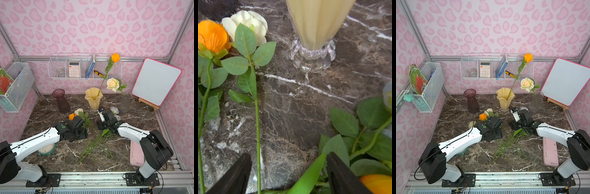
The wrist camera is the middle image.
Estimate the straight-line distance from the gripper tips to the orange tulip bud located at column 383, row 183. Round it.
12 cm
